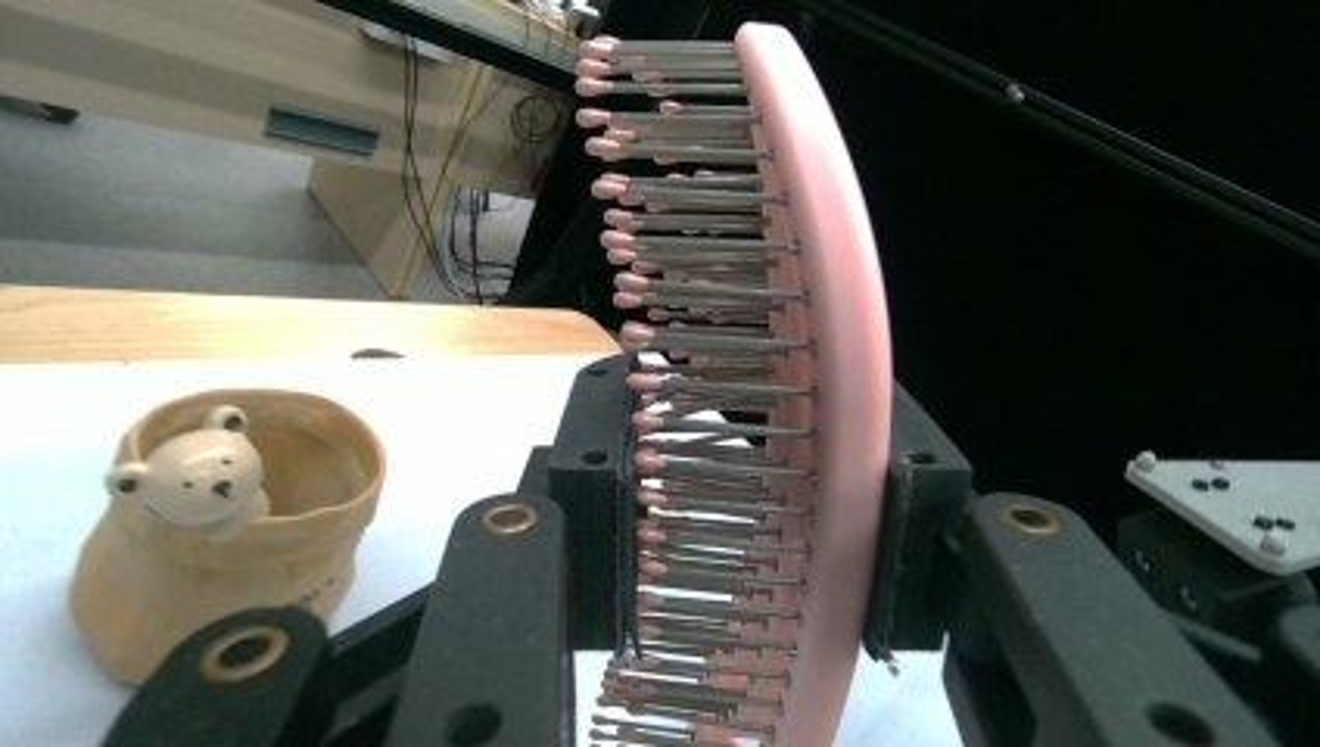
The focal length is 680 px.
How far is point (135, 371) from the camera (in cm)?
32.7
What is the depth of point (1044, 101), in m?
0.983
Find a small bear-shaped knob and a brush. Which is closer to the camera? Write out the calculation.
Small bear-shaped knob: at (194, 483), depth ≈ 17.8 cm
Brush: at (754, 667), depth ≈ 9.1 cm
Comparison: 9.1 < 17.8
Closer: brush
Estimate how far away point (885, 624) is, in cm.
8.1
